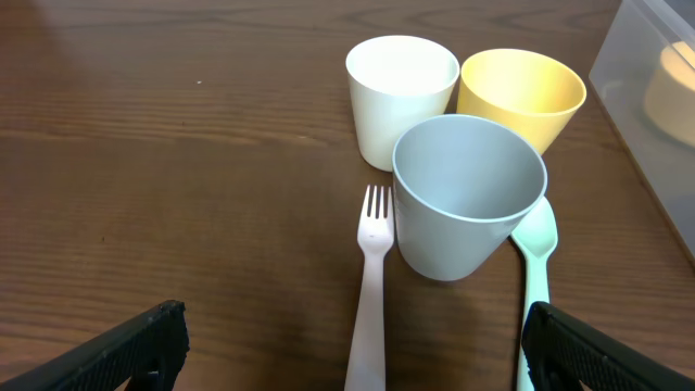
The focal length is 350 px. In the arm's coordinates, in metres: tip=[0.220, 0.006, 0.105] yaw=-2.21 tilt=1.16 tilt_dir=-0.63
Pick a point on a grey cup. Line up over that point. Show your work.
Grey cup: at (469, 168)
Going straight down, the gripper lands: below the image
Offset right in the image ~ 0.073 m
Offset up in the image ~ 0.119 m
Image right, in the arm's axes = (cos(yaw), sin(yaw)) = (cos(-2.21), sin(-2.21)) = (-0.597, -0.803)
Image up, in the arm's axes = (-sin(yaw), cos(yaw)) = (0.803, -0.597)
Move = offset right * image right + offset up * image up = 0.073 * (-0.597, -0.803) + 0.119 * (0.803, -0.597) = (0.052, -0.130) m
Target = tip + move = (0.220, 0.006) + (0.052, -0.130) = (0.272, -0.124) m
Distance to move = sqrt(0.052**2 + (-0.130)**2) = 0.140 m
Lined up before moving (within 0.02 m)? 0.140 >= 0.02, so no
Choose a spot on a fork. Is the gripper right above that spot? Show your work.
Fork: at (380, 222)
Going straight down, the gripper lands: below the image
Offset right in the image ~ 0.021 m
Offset up in the image ~ 0.114 m
Image right, in the arm's axes = (cos(yaw), sin(yaw)) = (cos(-2.21), sin(-2.21)) = (-0.597, -0.803)
Image up, in the arm's axes = (-sin(yaw), cos(yaw)) = (0.803, -0.597)
Move = offset right * image right + offset up * image up = 0.021 * (-0.597, -0.803) + 0.114 * (0.803, -0.597) = (0.079, -0.085) m
Target = tip + move = (0.220, 0.006) + (0.079, -0.085) = (0.299, -0.079) m
Distance to move = sqrt(0.079**2 + (-0.085)**2) = 0.116 m
Lined up (within 0.02 m)? 0.116 >= 0.02, so no
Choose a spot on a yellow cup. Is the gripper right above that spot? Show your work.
Yellow cup: at (522, 90)
Going straight down, the gripper lands: below the image
Offset right in the image ~ 0.125 m
Offset up in the image ~ 0.191 m
Image right, in the arm's axes = (cos(yaw), sin(yaw)) = (cos(-2.21), sin(-2.21)) = (-0.597, -0.803)
Image up, in the arm's axes = (-sin(yaw), cos(yaw)) = (0.803, -0.597)
Move = offset right * image right + offset up * image up = 0.125 * (-0.597, -0.803) + 0.191 * (0.803, -0.597) = (0.079, -0.214) m
Target = tip + move = (0.220, 0.006) + (0.079, -0.214) = (0.299, -0.208) m
Distance to move = sqrt(0.079**2 + (-0.214)**2) = 0.228 m
Lined up (within 0.02 m)? 0.228 >= 0.02, so no
